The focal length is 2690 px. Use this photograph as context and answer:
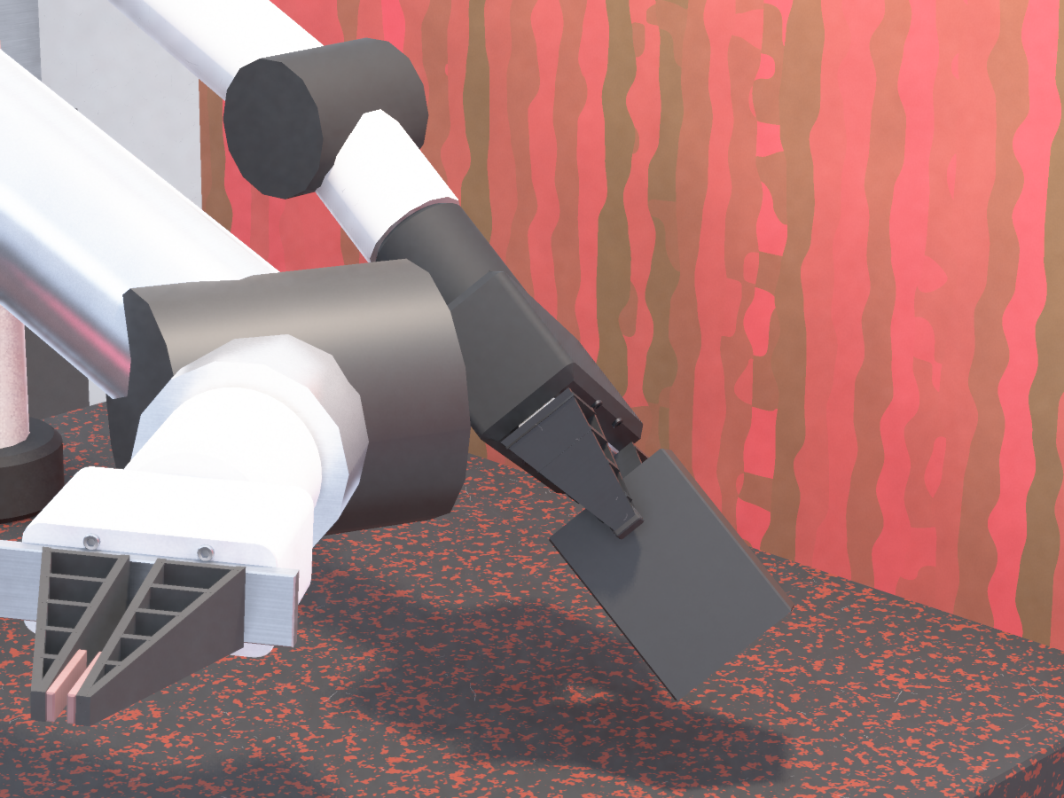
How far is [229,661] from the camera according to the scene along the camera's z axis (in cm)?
118.6

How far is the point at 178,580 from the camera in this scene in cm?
77.6

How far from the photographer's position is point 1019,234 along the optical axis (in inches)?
46.29

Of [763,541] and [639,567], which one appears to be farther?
[763,541]

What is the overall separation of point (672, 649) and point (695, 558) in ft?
0.121

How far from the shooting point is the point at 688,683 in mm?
1056

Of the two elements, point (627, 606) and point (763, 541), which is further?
point (763, 541)

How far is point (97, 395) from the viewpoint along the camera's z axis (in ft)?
12.797

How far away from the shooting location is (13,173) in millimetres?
973

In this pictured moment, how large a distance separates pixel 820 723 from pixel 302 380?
34.3 centimetres

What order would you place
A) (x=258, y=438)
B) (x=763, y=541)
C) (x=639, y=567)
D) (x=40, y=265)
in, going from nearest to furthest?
(x=258, y=438) < (x=40, y=265) < (x=639, y=567) < (x=763, y=541)

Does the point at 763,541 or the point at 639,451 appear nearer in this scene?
the point at 639,451

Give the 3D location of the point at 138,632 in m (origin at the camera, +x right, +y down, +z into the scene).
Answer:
(-0.109, 0.065, 0.749)

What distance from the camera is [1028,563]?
1211mm

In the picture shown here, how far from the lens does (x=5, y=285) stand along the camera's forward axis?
979 mm

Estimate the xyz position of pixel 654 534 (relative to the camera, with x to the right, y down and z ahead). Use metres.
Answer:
(0.048, 0.053, 1.059)

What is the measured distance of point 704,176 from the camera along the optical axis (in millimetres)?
1293

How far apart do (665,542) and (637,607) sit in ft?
0.092

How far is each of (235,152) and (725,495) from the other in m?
0.319

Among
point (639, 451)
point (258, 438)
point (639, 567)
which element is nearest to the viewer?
point (258, 438)

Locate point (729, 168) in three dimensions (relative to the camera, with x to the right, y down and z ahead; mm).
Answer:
(94, -110, 1281)

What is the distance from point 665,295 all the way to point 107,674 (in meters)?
0.651

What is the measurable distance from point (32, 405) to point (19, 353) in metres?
0.349
